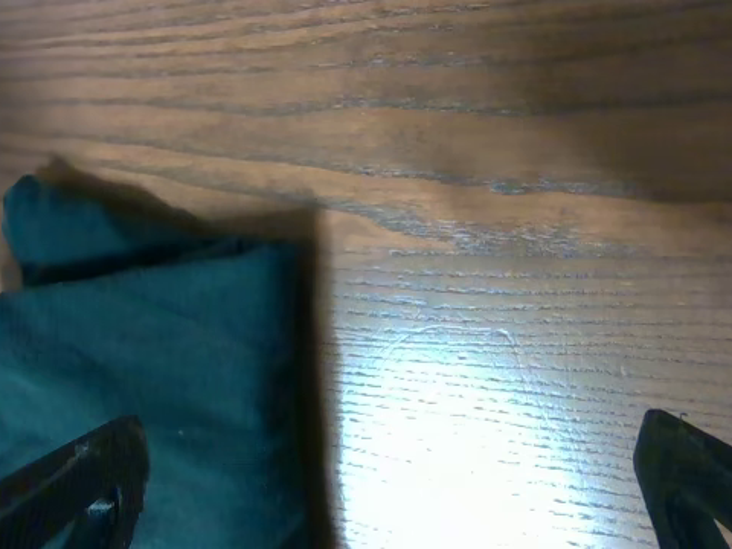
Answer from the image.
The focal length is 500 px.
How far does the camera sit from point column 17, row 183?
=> Somewhere near 23.7 centimeters.
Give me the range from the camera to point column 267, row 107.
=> About 19.7 centimeters.
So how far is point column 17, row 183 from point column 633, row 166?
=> 26.2 centimeters
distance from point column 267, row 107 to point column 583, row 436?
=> Best guess: 16.9 centimeters.
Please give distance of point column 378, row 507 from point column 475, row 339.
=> Around 8.1 centimeters.
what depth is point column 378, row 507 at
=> 19.8 centimeters from the camera.
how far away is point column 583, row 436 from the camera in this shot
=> Somewhere near 16.6 centimeters.
